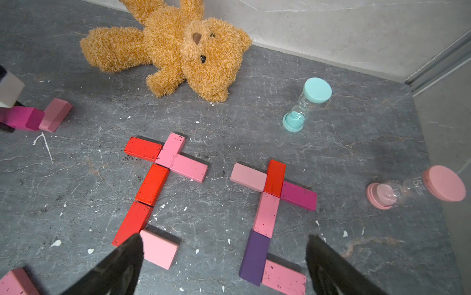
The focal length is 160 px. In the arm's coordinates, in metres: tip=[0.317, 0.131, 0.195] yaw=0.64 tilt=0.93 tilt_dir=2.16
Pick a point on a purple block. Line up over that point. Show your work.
Purple block: at (252, 266)
Spot straight below the gripper: (218, 238)
Error right in the picture ≈ 0.049 m
Error up in the picture ≈ -0.033 m
Picture right, in the arm's axes = (cos(yaw), sin(yaw)) = (cos(0.64), sin(0.64)) = (0.802, 0.597)
Picture up, in the arm's axes = (-sin(yaw), cos(yaw)) = (-0.597, 0.802)
Move = error right × picture right + error up × picture up = 0.049 × (0.802, 0.597) + (-0.033) × (-0.597, 0.802) = (0.059, 0.003) m
Goal = tip + move = (0.317, 0.131) + (0.059, 0.003) = (0.376, 0.134) m
Length of the move = √(0.059² + 0.003²) = 0.059 m
Lined up already (within 0.02 m)? 0.059 ≥ 0.02, so no
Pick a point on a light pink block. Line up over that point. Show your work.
Light pink block: at (246, 176)
Spot straight below the gripper: (218, 238)
Error right in the picture ≈ 0.043 m
Error up in the picture ≈ 0.090 m
Picture right, in the arm's axes = (cos(yaw), sin(yaw)) = (cos(0.64), sin(0.64)) = (0.802, 0.597)
Picture up, in the arm's axes = (-sin(yaw), cos(yaw)) = (-0.597, 0.802)
Move = error right × picture right + error up × picture up = 0.043 × (0.802, 0.597) + 0.090 × (-0.597, 0.802) = (-0.019, 0.098) m
Goal = tip + move = (0.317, 0.131) + (-0.019, 0.098) = (0.298, 0.229) m
Length of the move = √((-0.019)² + 0.098²) = 0.100 m
Lined up already (within 0.02 m)? 0.100 ≥ 0.02, so no
